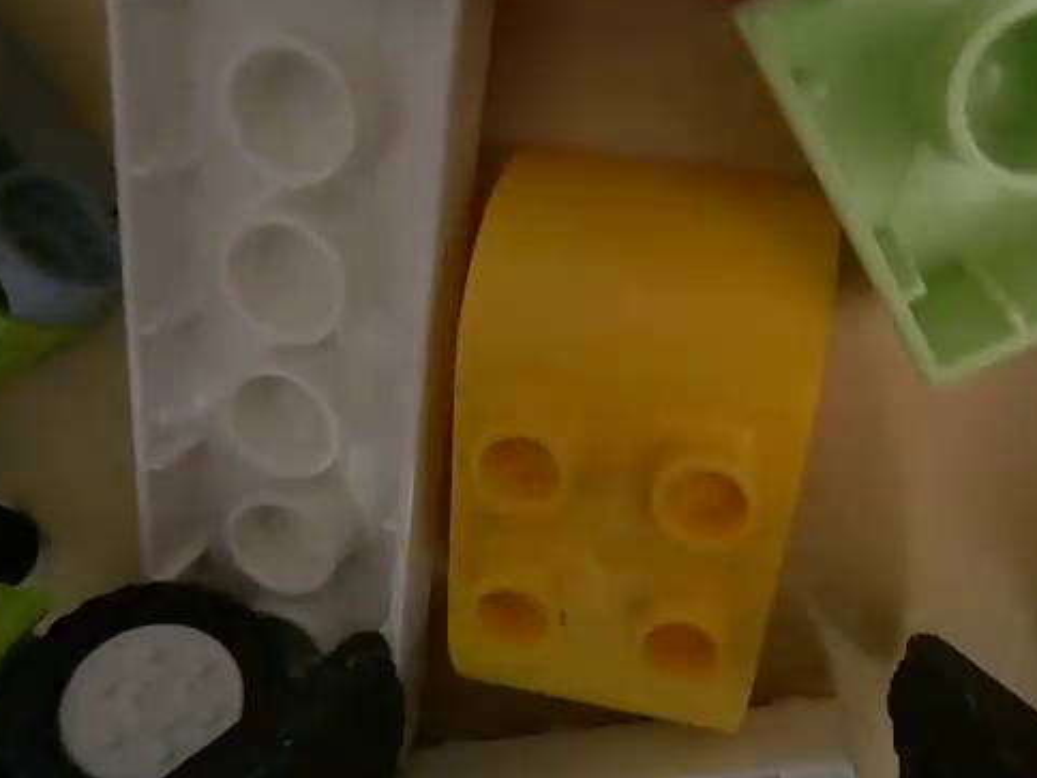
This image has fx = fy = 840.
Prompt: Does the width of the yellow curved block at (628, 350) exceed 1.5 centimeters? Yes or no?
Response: Yes

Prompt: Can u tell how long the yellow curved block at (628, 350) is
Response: About 5.4 centimeters

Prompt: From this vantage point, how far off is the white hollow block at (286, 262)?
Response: About 8.2 centimeters

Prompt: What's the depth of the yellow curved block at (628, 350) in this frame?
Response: About 7.1 centimeters

